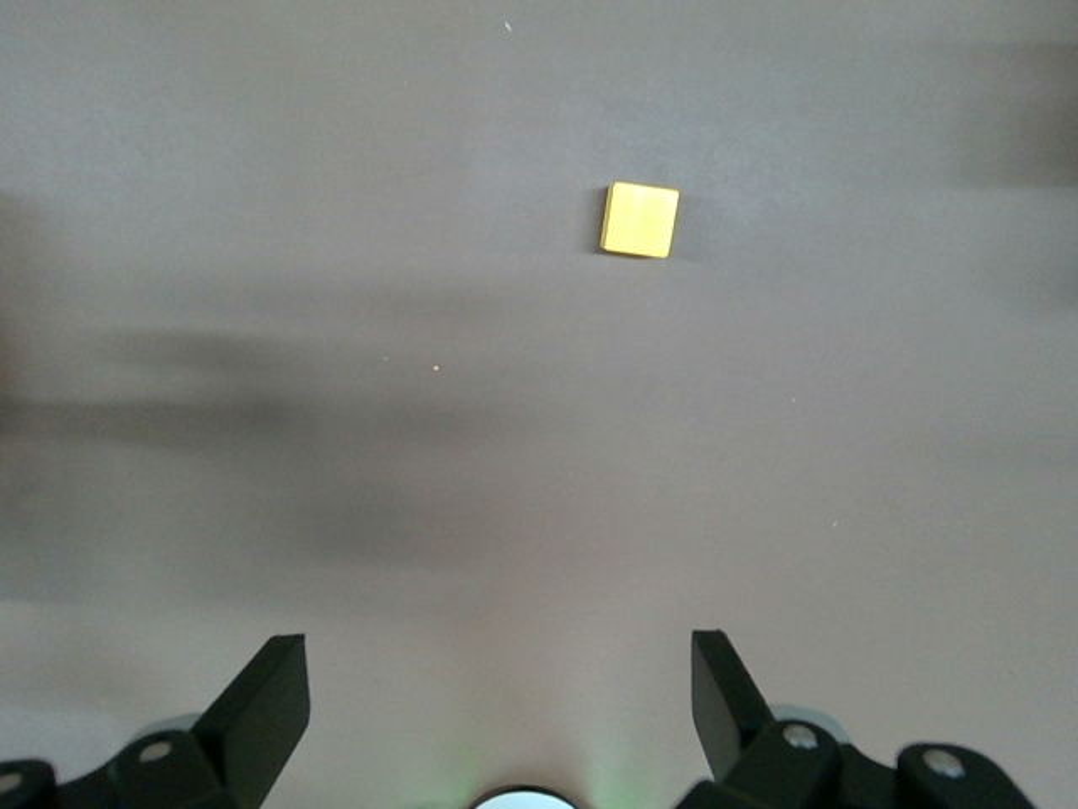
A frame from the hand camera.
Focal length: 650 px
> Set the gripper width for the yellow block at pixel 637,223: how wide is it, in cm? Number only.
5.0
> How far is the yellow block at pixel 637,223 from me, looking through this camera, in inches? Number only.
19.2
